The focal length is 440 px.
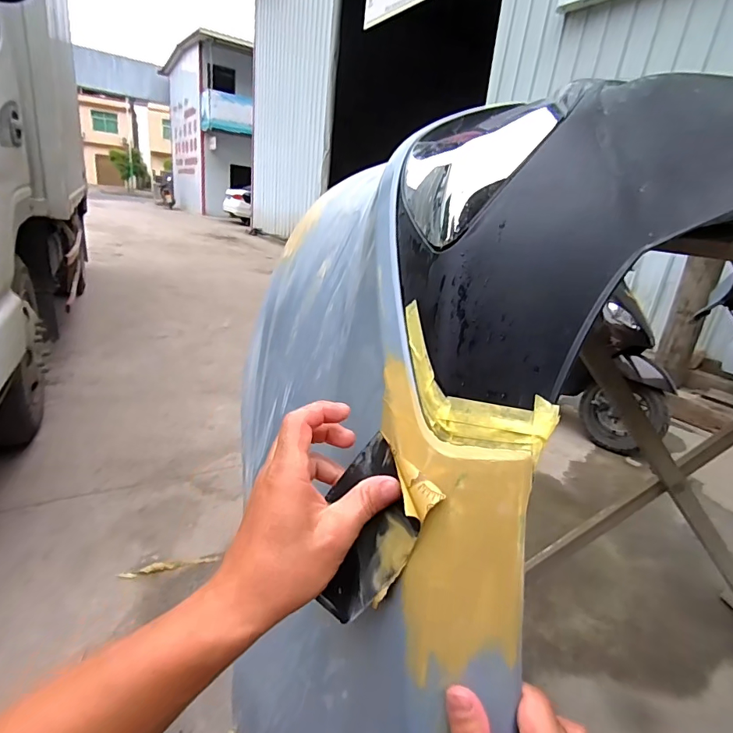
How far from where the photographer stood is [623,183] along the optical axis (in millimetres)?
309

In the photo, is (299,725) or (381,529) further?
(299,725)

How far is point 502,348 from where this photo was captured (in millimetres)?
288

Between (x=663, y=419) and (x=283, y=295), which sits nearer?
(x=283, y=295)

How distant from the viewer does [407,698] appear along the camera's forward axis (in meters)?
0.28

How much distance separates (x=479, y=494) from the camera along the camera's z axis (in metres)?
0.27

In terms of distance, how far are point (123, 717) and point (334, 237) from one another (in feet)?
1.40

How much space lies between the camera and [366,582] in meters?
0.29

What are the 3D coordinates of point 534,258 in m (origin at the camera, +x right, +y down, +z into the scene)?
(0.112, -0.072, 0.292)

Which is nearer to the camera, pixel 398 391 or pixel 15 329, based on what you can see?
pixel 398 391

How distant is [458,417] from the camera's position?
0.28 meters

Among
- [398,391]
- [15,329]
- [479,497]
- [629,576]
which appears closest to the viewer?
[479,497]

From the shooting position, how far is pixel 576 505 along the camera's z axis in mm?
1587

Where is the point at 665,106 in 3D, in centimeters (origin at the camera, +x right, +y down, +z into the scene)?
(23.8, -20.7, 34.9)

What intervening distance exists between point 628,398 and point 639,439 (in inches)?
45.26

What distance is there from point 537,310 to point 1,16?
2.17 m

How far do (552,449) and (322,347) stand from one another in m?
2.01

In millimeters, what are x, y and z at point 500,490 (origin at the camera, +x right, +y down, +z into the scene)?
(83, 77, 271)

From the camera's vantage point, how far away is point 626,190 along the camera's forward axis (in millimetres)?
307

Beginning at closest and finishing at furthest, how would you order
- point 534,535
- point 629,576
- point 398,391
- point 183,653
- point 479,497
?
1. point 183,653
2. point 479,497
3. point 398,391
4. point 629,576
5. point 534,535

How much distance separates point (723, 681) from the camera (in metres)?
1.10

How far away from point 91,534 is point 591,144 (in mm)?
1426

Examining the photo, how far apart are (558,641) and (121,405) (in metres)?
1.70
